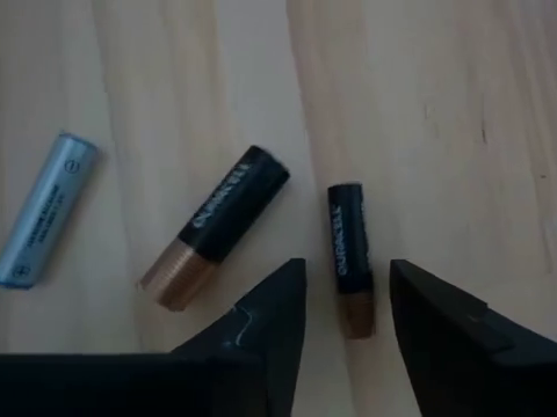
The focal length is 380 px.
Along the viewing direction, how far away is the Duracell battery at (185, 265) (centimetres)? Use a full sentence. In camera coordinates, the Duracell battery at (185, 265) has a depth of 9.7 cm.
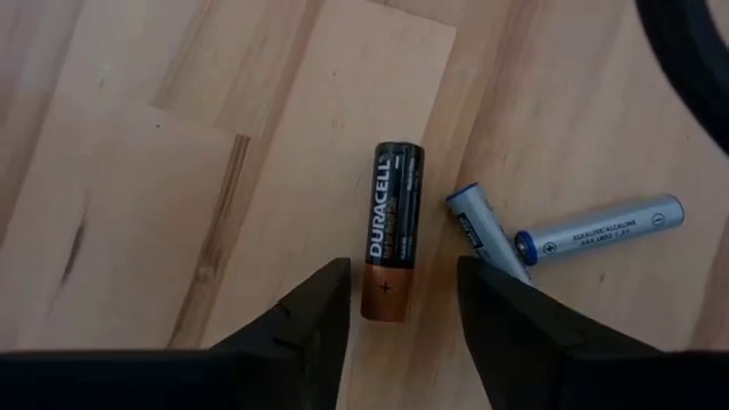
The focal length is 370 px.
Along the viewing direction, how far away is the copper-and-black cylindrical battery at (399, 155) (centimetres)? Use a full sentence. In camera coordinates, the copper-and-black cylindrical battery at (399, 155) has a depth of 9.6 cm.
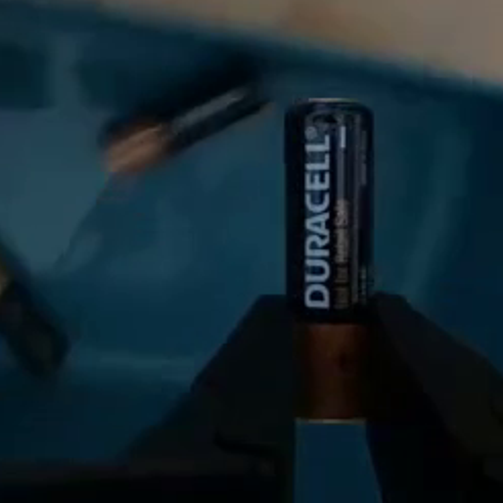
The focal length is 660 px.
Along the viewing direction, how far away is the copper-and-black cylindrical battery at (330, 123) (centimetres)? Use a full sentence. In camera coordinates, the copper-and-black cylindrical battery at (330, 123) has a depth of 9.6 cm.
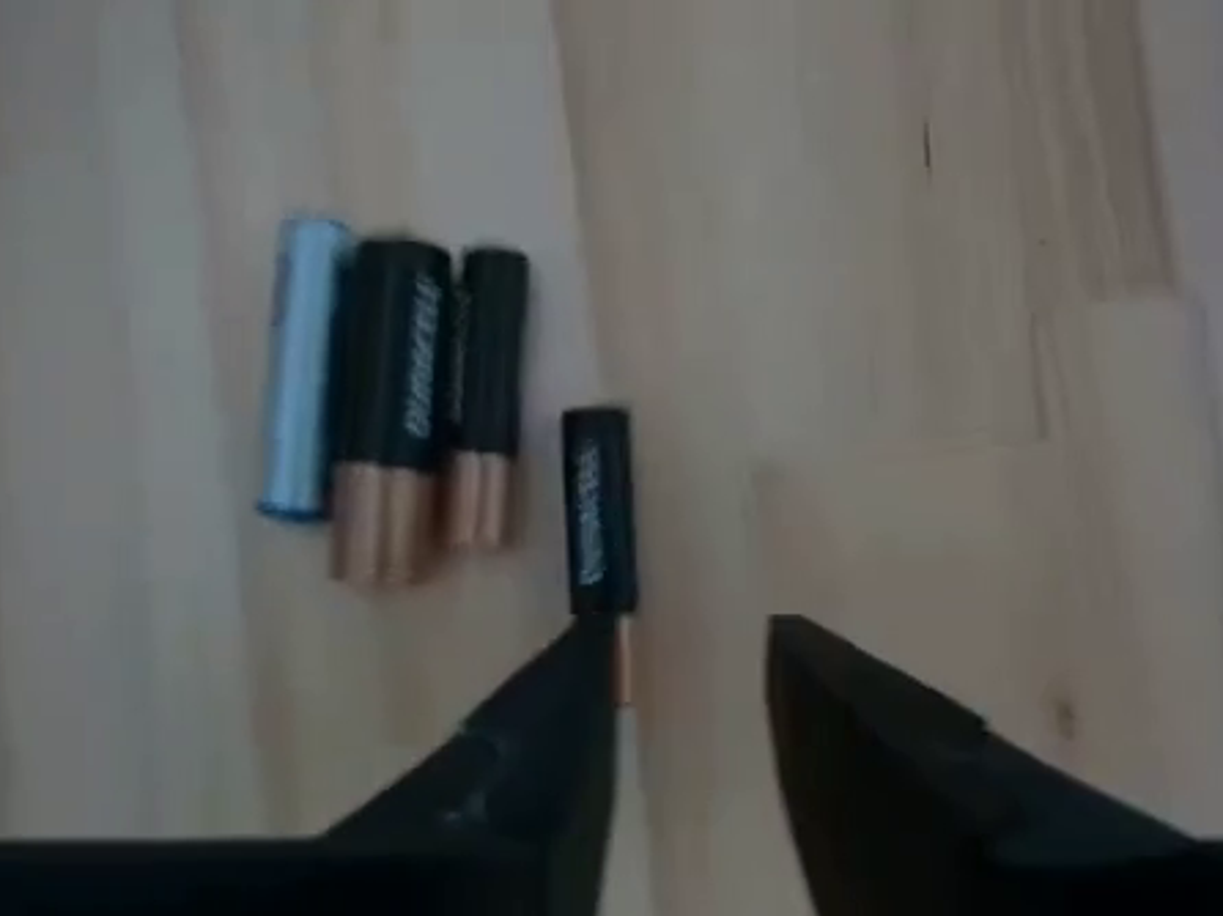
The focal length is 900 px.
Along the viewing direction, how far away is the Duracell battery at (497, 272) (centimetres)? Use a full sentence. In camera coordinates, the Duracell battery at (497, 272) has a depth of 12.5 cm.
